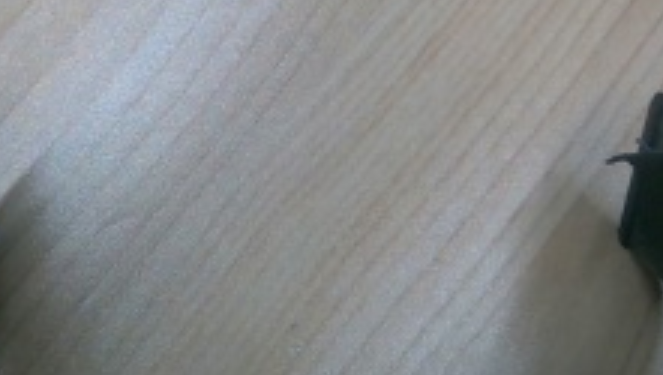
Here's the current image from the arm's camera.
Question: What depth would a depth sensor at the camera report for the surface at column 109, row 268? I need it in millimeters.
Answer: 92

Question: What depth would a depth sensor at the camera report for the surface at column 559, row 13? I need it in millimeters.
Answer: 115

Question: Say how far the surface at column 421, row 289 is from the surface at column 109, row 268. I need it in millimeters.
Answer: 45

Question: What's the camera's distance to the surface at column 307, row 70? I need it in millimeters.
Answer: 106

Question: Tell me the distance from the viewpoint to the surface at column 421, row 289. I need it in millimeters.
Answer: 97

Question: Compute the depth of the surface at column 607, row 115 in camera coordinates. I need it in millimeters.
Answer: 110

